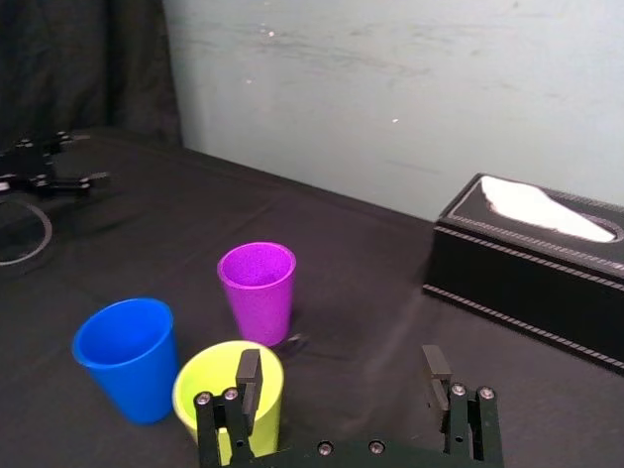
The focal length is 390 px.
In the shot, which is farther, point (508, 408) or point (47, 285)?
point (47, 285)

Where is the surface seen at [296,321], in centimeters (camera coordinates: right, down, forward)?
(-1.5, 8.7, 38.7)

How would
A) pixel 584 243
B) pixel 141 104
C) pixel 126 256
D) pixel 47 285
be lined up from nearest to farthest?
pixel 584 243
pixel 47 285
pixel 126 256
pixel 141 104

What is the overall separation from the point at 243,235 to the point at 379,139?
1.414 ft

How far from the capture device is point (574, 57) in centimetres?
56.7

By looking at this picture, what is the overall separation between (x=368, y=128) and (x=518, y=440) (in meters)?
0.663

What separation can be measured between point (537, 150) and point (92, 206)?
2.361ft

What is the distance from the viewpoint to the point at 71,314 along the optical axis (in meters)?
0.398

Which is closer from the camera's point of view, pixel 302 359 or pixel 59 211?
pixel 302 359

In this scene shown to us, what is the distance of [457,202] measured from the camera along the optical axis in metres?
0.389

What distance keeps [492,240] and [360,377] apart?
0.167m

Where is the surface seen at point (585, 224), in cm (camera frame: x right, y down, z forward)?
(24.4, -0.8, 34.2)

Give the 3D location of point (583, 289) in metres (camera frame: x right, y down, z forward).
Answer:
(0.222, 0.045, 0.312)

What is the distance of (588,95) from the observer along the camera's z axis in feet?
1.891

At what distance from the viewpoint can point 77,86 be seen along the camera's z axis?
0.848m

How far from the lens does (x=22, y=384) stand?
0.330m

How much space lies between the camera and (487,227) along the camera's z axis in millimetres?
351

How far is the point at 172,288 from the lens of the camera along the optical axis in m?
0.432

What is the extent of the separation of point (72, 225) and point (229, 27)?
631mm

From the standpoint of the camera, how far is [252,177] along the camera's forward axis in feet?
2.182

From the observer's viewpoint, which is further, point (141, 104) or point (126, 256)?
point (141, 104)

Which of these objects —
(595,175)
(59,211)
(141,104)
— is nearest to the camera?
(59,211)

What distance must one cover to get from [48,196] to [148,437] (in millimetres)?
307
